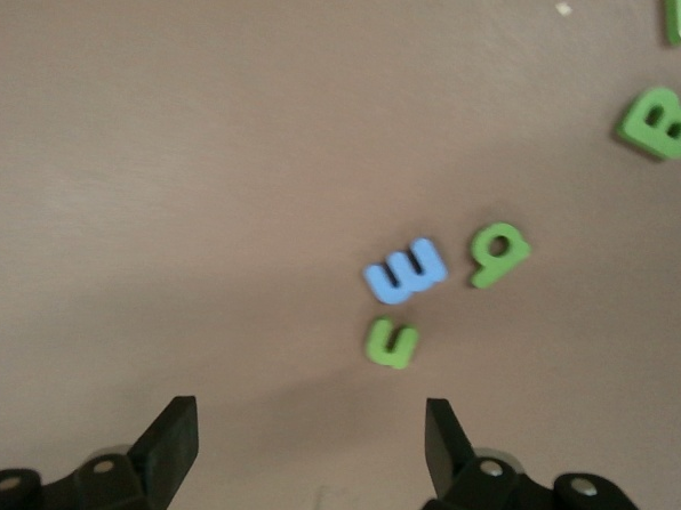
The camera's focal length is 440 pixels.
Input: Could you tell me how far apart the small green letter seen at column 392, row 342 and the blue letter seen at column 406, row 270 really are?
A) 1.7in B) 3.0in
Output: A
Input: From the camera's point of view, how much farther is the small green letter seen at column 392, row 342 than the point at column 470, row 477?
A) 1.1in B) 5.3in C) 2.4in
Output: B
Input: In the actual world, the point at column 315, row 139 is how far from the point at column 295, row 161? (Unit: inches)
Output: 0.6in
